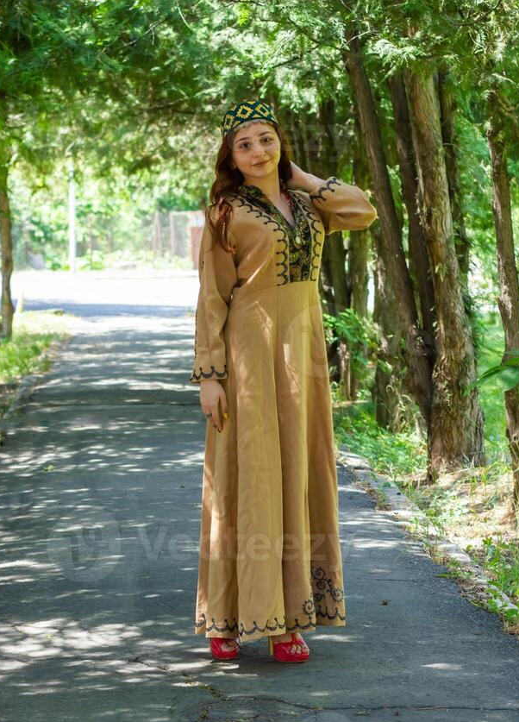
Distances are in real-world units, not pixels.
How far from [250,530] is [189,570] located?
1.85 metres

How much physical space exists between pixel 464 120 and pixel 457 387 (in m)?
2.82

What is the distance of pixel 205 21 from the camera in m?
11.4

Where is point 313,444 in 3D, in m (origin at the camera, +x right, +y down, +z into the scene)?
(0.25, 0.39, 5.34)

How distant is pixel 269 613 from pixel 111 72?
890 cm

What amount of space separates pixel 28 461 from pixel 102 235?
56359mm

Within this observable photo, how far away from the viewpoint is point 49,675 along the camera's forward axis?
5.07 metres

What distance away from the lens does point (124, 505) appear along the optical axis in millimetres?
8586

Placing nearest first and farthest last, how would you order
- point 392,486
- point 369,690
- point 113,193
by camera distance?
point 369,690
point 392,486
point 113,193

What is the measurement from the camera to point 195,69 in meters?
12.8

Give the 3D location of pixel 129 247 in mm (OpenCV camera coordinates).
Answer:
(-7635, -6647, 67261)

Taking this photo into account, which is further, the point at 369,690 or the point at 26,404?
the point at 26,404

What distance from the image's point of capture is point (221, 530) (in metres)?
5.15

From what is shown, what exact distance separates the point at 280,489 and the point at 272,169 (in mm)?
1455

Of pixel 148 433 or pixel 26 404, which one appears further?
pixel 26 404

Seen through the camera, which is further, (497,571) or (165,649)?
(497,571)

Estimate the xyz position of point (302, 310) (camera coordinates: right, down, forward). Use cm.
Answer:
(20, -24, 528)

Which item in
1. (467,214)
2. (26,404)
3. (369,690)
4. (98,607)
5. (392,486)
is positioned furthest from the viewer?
(26,404)

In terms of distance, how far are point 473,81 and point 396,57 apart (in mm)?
544

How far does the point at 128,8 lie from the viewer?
456 inches

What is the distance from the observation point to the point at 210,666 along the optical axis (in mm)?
5152

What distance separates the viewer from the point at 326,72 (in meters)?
10.6

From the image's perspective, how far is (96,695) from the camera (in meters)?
4.80
